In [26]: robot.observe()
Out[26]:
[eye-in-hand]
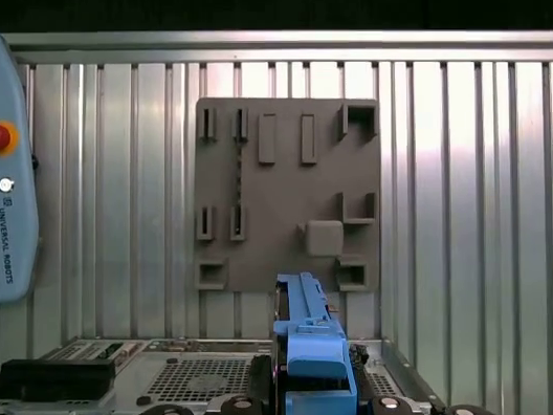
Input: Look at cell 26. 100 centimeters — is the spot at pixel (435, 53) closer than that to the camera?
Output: Yep
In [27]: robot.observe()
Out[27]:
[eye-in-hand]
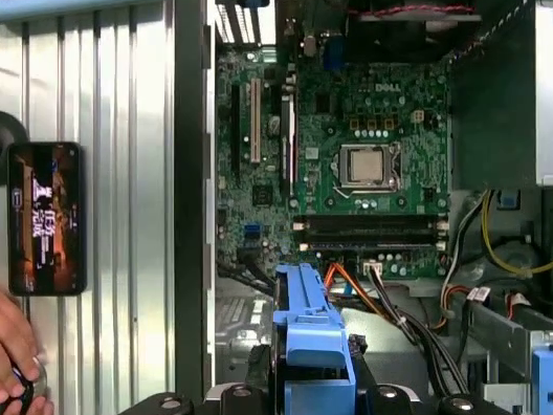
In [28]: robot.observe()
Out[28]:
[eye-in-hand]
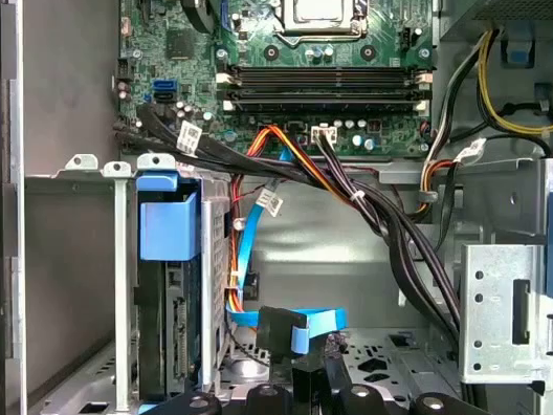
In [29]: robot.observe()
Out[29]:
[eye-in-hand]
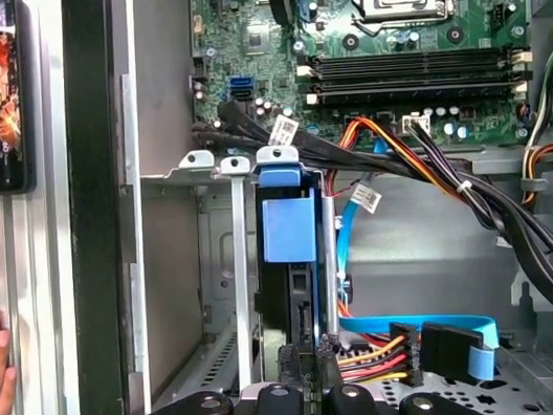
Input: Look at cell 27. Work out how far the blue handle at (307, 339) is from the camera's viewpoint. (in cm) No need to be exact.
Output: Around 13 centimeters.
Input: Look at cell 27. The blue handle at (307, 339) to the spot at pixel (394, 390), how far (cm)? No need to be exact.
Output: It's about 3 centimeters.
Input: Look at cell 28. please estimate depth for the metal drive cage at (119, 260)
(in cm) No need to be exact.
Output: It's roughly 19 centimeters from the lens.
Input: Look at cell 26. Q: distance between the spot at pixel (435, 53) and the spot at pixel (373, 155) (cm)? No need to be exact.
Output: They're about 14 centimeters apart.
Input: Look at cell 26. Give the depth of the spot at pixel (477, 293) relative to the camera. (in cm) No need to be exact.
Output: Depth: 47 centimeters.
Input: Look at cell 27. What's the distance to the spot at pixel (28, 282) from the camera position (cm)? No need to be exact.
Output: The spot at pixel (28, 282) sits about 45 centimeters away.
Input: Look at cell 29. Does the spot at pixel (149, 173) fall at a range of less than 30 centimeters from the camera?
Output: Yep
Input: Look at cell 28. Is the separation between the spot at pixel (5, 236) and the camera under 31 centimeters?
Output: Yep
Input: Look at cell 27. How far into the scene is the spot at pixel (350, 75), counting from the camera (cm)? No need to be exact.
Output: Close to 44 centimeters.
